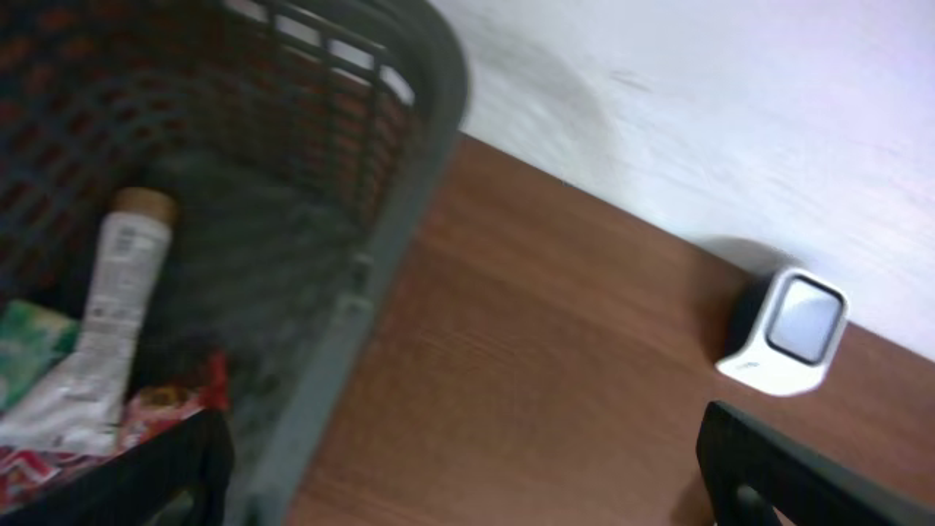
### Zoomed in at the bottom of this image and scrolling up, which of the teal packet at x=37, y=330 or the tube comes into view first?
the tube

### Suppose another picture is butted against this photo's left edge. Is the tube nearer that shared border than the opposite edge?
yes

### Suppose two copies of the tube slid sideways at the same speed in opposite directions. Which way, right or left, is the one that exits the photo last going?
right

